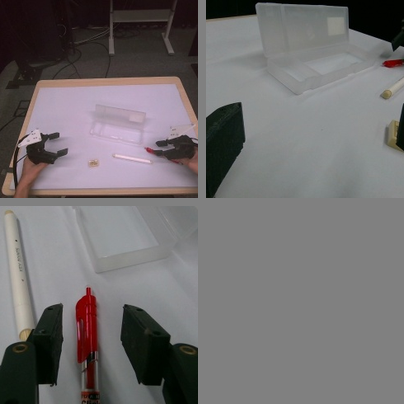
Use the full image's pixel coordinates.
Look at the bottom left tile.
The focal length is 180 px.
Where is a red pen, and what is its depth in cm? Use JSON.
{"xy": [87, 329], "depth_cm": 12.7}
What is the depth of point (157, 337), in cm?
6.8
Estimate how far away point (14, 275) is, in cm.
15.1
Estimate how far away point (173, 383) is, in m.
0.06
